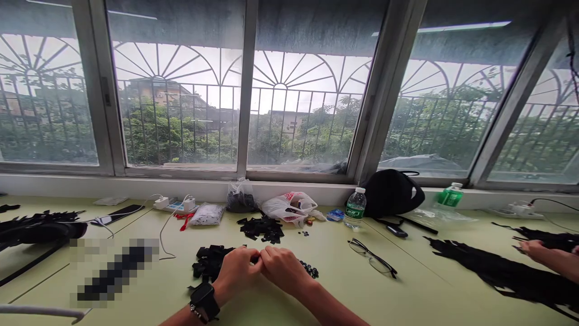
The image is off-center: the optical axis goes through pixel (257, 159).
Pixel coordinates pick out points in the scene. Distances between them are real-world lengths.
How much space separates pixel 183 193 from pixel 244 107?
95.5cm

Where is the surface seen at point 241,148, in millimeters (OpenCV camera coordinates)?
(-88, -80, 769)

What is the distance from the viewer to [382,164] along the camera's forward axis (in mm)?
1044

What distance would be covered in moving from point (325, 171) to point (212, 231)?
2.514 ft

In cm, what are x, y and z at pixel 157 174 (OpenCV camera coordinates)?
(-57.2, 10.7, 81.3)

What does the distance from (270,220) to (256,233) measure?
0.357 ft

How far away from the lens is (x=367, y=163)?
0.806 meters

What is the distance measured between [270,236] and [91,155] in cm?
110.2

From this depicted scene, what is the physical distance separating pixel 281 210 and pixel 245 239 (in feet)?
0.653

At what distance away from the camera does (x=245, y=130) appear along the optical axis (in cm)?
74.9

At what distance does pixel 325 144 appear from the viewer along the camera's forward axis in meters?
2.092

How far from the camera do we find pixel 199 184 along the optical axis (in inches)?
43.76

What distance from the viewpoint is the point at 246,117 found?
728 mm

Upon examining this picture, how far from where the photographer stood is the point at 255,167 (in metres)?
1.147

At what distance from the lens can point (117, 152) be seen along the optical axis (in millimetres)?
785

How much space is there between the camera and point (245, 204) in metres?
0.642

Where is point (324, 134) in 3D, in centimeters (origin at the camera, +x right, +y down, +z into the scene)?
(114.1, -56.4, 240.0)

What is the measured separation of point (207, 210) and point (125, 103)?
930.1 centimetres
